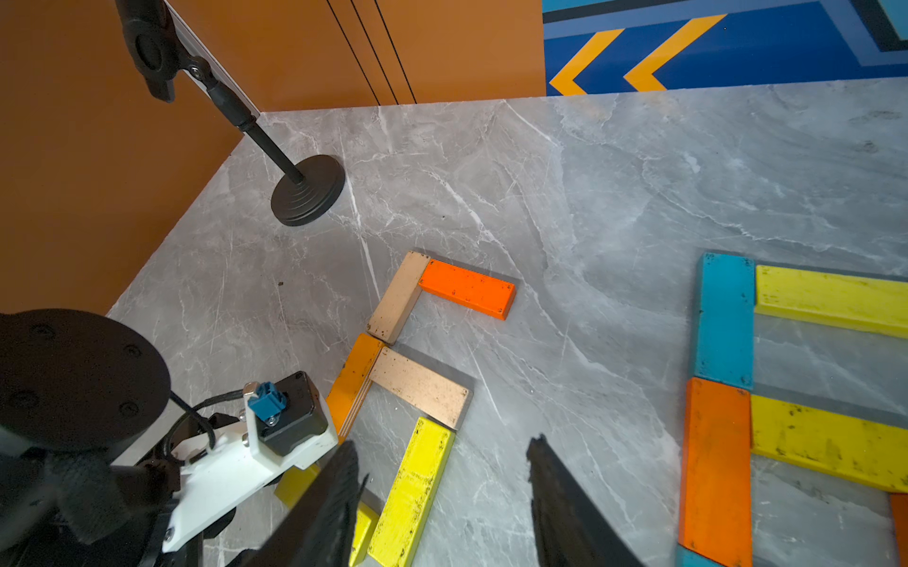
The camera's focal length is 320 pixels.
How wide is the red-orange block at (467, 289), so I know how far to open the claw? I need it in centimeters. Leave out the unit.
3.2
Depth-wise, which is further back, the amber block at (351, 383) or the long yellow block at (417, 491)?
amber block
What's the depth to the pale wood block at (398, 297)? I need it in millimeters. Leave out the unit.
310
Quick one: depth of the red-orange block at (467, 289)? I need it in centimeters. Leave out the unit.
29.0
